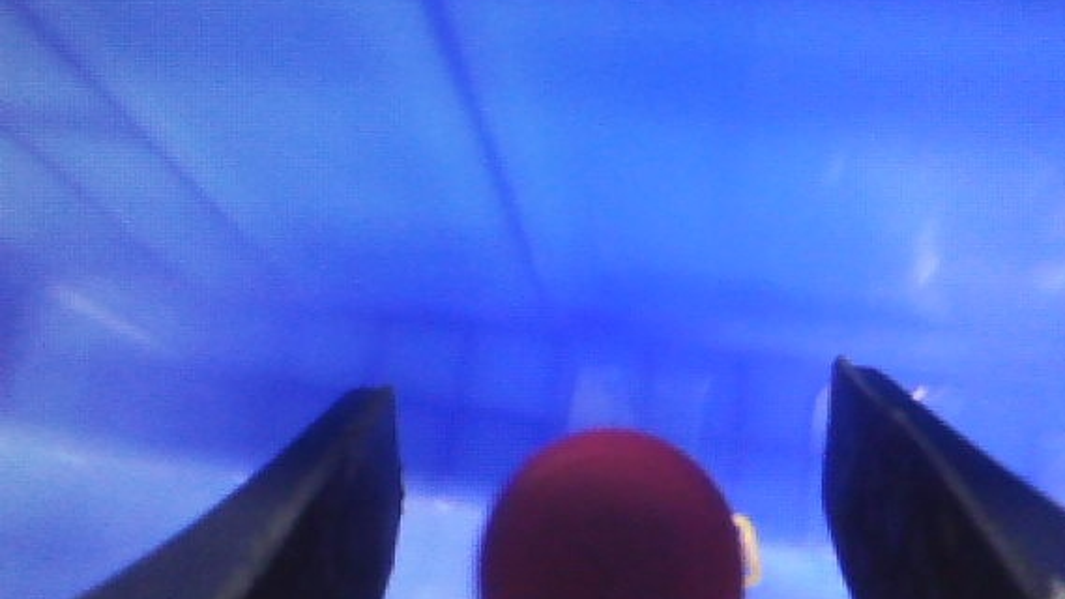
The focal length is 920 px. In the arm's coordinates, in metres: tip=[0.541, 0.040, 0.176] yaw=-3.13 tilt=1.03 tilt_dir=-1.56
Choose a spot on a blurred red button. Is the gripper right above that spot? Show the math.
Blurred red button: at (603, 549)
Spot straight below the gripper: (617, 534)
Offset right in the picture ~ -0.002 m
Offset up in the picture ~ -0.002 m
Picture right, in the arm's axes = (cos(yaw), sin(yaw)) = (cos(-3.13), sin(-3.13)) = (-1.000, -0.012)
Picture up, in the arm's axes = (-sin(yaw), cos(yaw)) = (0.012, -1.000)
Move = offset right * picture right + offset up * picture up = -0.002 * (-1.000, -0.012) + (-0.002) * (0.012, -1.000) = (0.002, 0.002) m
Goal = tip + move = (0.541, 0.040) + (0.002, 0.002) = (0.543, 0.042) m
Length of the move = sqrt(0.002**2 + 0.002**2) = 0.003 m
Lined up (within 0.02 m)? 0.003 < 0.02, so yes
